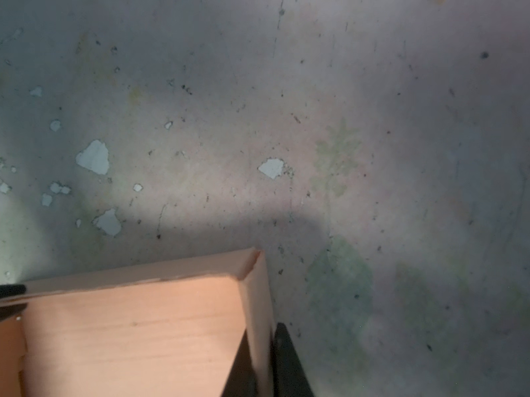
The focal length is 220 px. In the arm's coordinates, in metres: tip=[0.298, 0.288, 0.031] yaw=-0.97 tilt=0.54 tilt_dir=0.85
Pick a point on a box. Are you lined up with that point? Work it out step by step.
Box: at (139, 330)
Where the gripper would land: (265, 317)
Gap right in the picture ≈ -0.065 m
Gap up in the picture ≈ -0.006 m
Picture right, in the arm's axes = (cos(yaw), sin(yaw)) = (cos(-0.97), sin(-0.97)) = (0.565, -0.825)
Picture up, in the arm's axes = (-sin(yaw), cos(yaw)) = (0.825, 0.565)
Move = gap right * picture right + gap up * picture up = -0.065 * (0.565, -0.825) + (-0.006) * (0.825, 0.565) = (-0.042, 0.050) m
Goal = tip + move = (0.298, 0.288) + (-0.042, 0.050) = (0.256, 0.338) m
Length of the move = sqrt((-0.042)^2 + 0.050^2) = 0.065 m
Lined up (within 0.02 m)? 0.065 >= 0.02, so no
